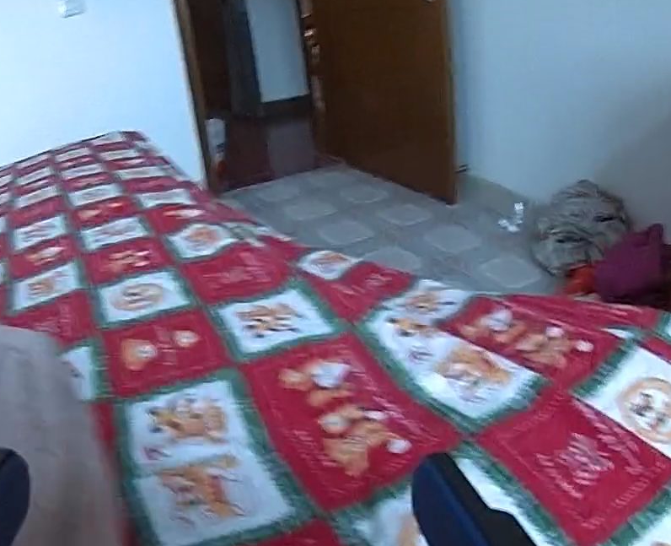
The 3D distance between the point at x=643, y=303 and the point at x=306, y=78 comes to three hundred sixty centimetres.
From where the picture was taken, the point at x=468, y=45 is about one hundred eighty-six centimetres away.
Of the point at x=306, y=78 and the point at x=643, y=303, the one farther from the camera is the point at x=306, y=78.
